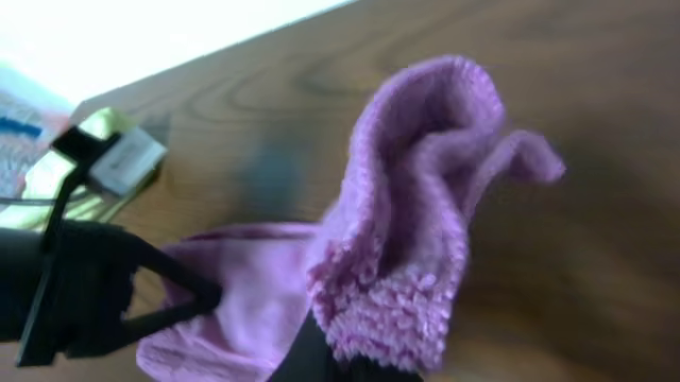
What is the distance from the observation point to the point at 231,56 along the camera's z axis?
45.9 cm

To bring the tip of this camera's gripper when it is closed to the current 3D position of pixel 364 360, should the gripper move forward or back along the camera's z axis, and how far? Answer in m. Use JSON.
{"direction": "back", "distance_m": 0.037}

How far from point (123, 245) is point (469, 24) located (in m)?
0.269

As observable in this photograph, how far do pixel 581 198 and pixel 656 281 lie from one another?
1.66 inches

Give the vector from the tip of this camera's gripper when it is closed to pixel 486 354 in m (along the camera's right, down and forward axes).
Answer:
(0.065, 0.037, 0.054)

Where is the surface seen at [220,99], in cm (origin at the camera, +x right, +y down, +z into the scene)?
(-13.9, -10.8, 41.1)

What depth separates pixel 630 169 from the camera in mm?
153

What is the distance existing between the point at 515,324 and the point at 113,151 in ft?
0.748

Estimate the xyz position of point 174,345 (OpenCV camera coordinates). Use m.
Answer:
(-0.109, 0.105, 0.231)

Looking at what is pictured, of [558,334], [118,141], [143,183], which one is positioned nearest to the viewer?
[558,334]

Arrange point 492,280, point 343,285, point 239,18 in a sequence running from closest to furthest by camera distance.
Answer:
point 343,285
point 492,280
point 239,18

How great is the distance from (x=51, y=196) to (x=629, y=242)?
51.3 centimetres

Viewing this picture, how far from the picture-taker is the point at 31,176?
438mm

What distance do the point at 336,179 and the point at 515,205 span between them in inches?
4.64

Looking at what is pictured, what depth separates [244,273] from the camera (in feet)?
0.756

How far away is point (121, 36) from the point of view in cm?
58.3

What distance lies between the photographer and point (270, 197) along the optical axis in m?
0.276

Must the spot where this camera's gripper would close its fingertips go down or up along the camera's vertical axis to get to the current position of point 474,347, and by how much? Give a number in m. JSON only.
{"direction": "down", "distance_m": 0.036}

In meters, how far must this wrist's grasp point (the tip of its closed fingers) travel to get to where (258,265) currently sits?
0.144

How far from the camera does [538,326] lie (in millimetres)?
144

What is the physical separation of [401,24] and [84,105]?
801 millimetres

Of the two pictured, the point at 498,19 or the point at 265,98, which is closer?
the point at 498,19

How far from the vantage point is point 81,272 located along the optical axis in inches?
6.51

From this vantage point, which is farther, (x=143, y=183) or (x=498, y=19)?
(x=143, y=183)

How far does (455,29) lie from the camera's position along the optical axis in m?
0.256

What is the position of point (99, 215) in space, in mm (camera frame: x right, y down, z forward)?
(-276, 31, 398)

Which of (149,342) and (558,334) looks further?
(149,342)
